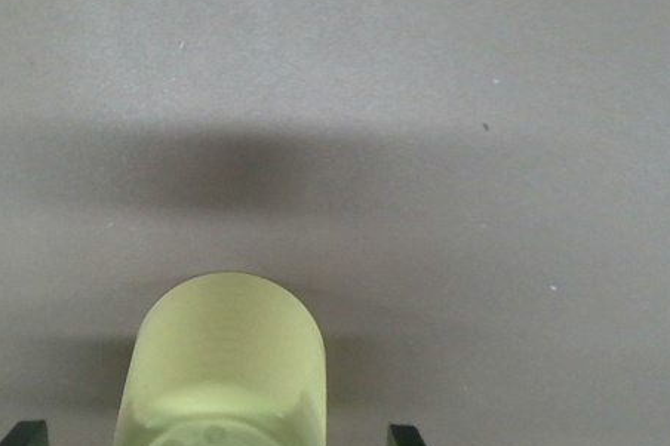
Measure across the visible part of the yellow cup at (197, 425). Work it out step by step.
True size: about 5.7 cm
Edge pixels: (118, 422), (325, 430)
Size in pixels = sqrt((325 - 118)^2 + (430 - 422)^2) = 207 px
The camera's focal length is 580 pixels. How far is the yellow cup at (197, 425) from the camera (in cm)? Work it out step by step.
Depth = focal length * true size / size in pixels = 580 * 5.7 / 207 = 16.0 cm
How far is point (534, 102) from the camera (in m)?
0.212
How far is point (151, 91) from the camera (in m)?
0.209
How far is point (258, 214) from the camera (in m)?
0.218
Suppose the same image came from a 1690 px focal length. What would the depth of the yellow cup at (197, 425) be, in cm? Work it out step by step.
Depth = focal length * true size / size in pixels = 1690 * 5.7 / 207 = 46.5 cm
